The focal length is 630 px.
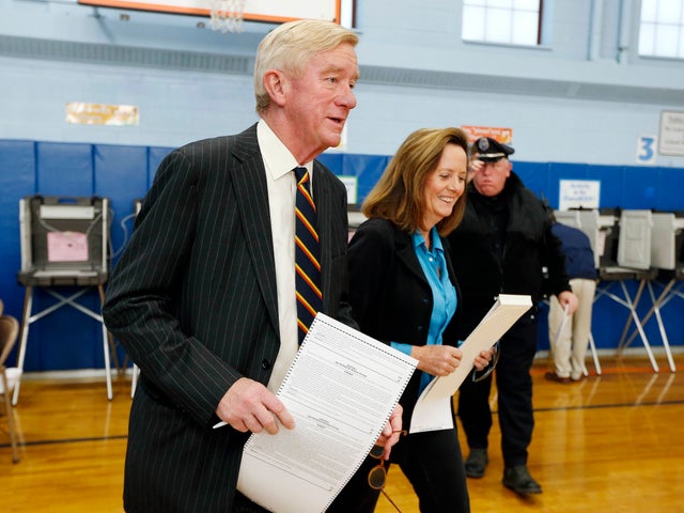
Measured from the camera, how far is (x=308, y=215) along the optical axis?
4.08 feet

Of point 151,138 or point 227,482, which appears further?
point 151,138

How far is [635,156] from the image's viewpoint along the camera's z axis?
22.5ft

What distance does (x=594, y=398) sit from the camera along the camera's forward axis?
16.8 ft

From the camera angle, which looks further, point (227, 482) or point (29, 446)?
point (29, 446)

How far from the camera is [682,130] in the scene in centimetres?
695

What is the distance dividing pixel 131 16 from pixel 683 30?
233 inches

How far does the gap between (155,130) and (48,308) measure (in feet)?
5.90

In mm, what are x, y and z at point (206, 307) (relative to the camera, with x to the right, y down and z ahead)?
(-243, 91, 1123)

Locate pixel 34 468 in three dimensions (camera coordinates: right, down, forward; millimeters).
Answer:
(-1722, 1188, 3493)

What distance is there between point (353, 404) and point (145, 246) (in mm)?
455

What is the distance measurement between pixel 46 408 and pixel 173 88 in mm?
2919

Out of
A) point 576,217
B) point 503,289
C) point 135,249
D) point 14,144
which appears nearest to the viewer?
point 135,249

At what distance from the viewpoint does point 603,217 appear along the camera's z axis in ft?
20.3

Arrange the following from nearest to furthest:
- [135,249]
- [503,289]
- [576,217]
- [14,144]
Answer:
[135,249]
[503,289]
[14,144]
[576,217]

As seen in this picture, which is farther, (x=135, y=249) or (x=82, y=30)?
(x=82, y=30)

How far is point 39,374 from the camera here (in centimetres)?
531

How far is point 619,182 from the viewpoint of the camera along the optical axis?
6.61 meters

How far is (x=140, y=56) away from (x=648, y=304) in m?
5.67

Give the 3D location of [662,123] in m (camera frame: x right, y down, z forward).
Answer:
(3.50, -1.45, 6.90)

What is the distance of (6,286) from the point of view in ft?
17.1

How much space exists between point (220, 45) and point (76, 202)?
1842 millimetres

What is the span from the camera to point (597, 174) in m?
6.53
